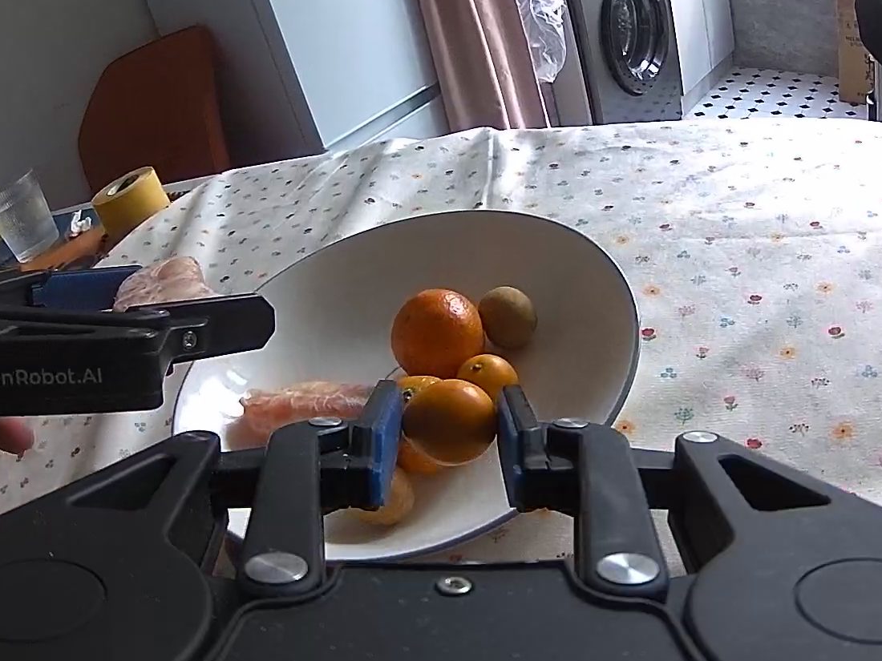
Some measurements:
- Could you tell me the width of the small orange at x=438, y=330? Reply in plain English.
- I'd estimate 4.1 cm.
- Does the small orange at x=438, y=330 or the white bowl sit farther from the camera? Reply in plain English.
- The white bowl is the farther one.
